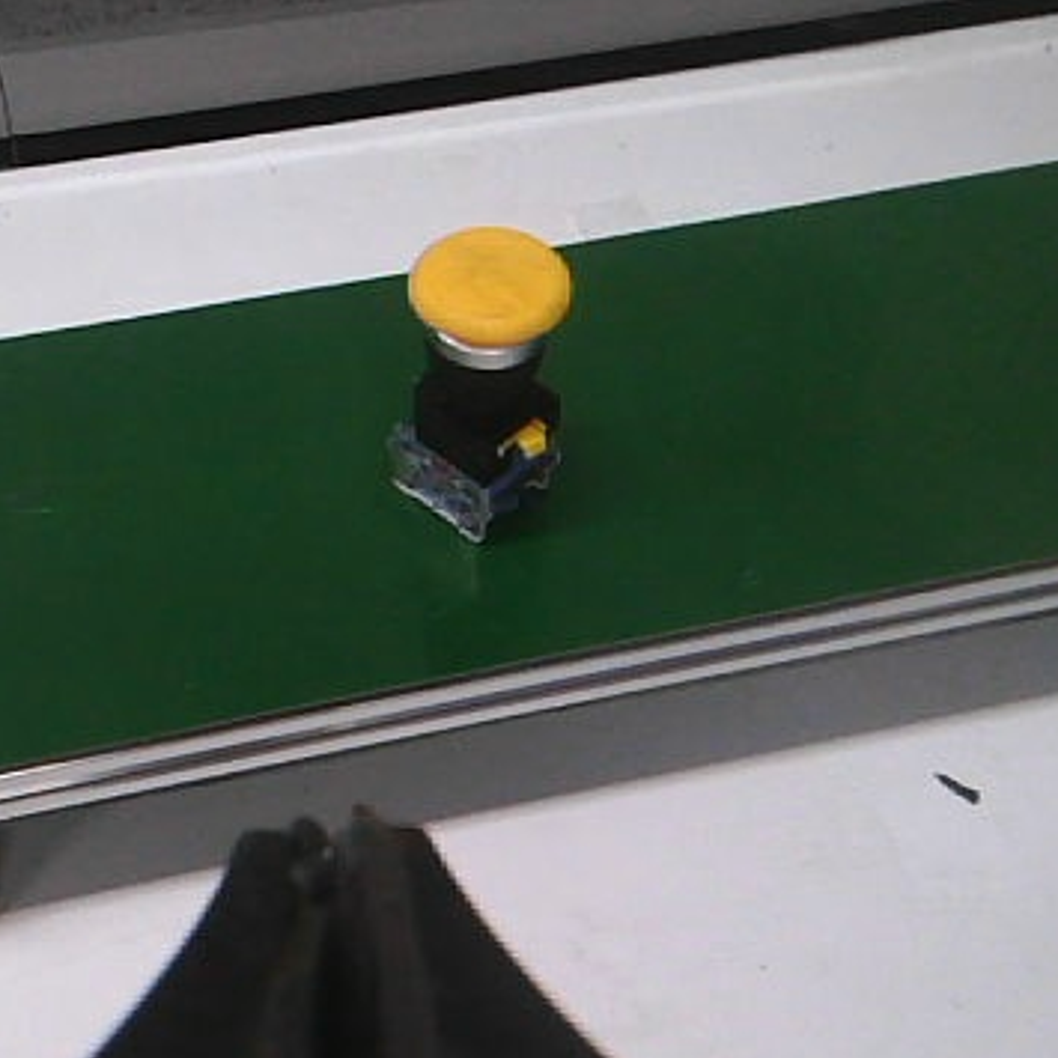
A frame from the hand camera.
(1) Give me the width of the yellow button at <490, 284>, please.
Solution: about 0.037 m
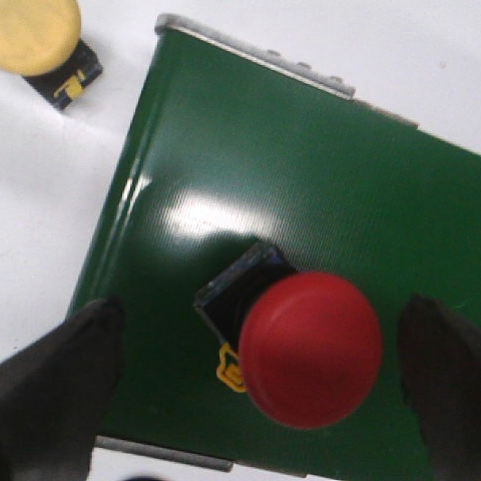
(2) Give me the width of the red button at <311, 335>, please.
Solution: about 0.040 m
